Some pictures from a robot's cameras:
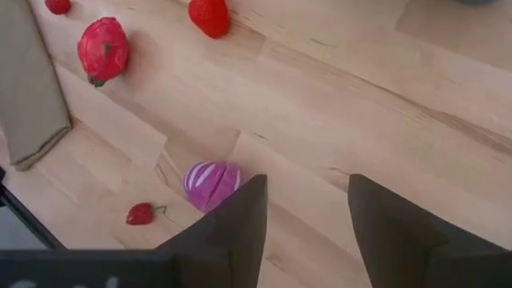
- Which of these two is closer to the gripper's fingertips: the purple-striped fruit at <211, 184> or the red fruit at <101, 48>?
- The purple-striped fruit.
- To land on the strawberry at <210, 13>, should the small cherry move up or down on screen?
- Up.
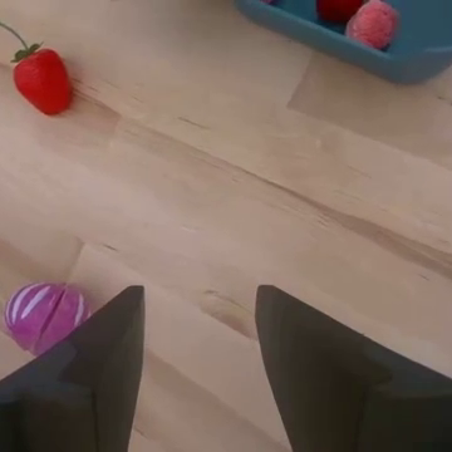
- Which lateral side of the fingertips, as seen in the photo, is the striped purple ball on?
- Left.
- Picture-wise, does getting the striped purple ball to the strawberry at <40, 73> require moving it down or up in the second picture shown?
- Up.
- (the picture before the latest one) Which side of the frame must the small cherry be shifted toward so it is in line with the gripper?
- Right.
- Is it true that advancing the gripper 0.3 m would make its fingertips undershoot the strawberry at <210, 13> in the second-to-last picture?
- No.
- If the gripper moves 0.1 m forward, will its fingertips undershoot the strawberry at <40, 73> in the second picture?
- Yes.
